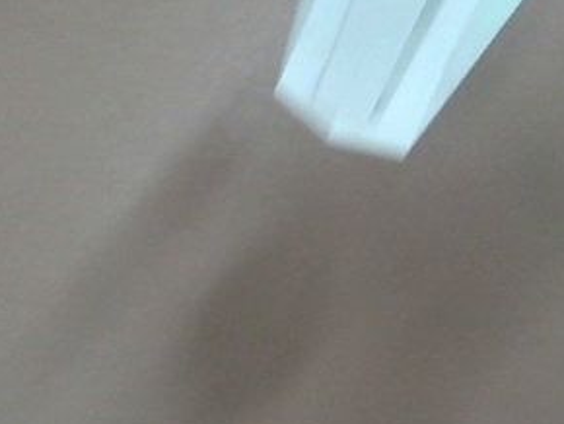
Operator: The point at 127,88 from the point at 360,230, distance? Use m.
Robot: About 0.212 metres.
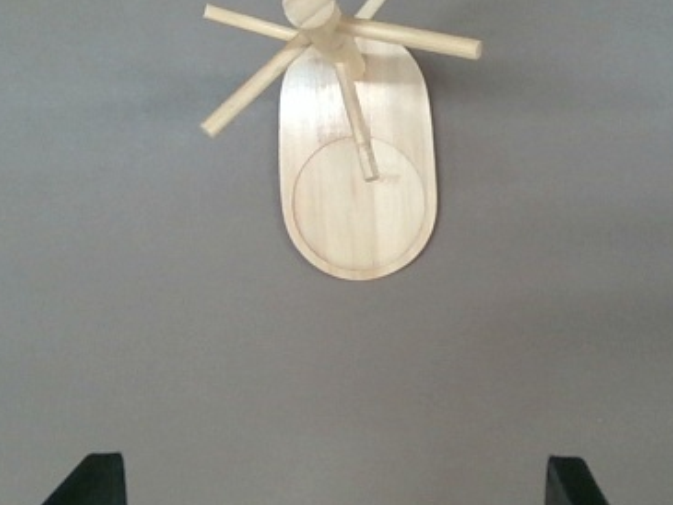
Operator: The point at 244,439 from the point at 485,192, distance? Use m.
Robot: About 0.323 metres.
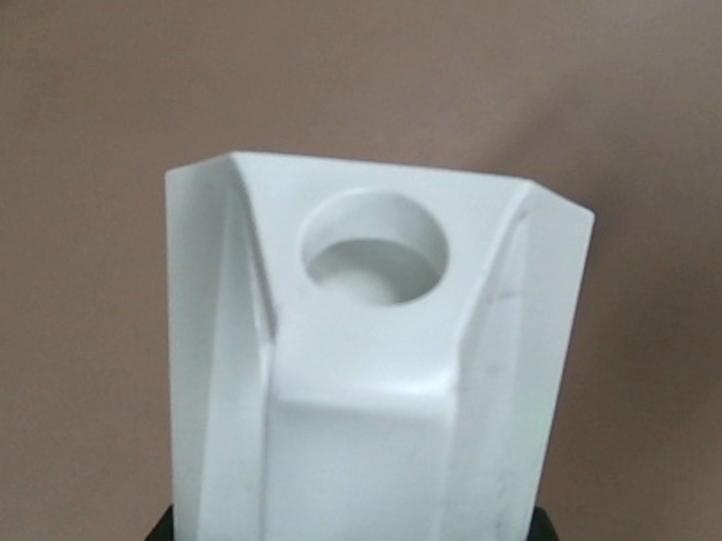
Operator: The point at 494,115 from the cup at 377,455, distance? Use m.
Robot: About 0.570 metres.
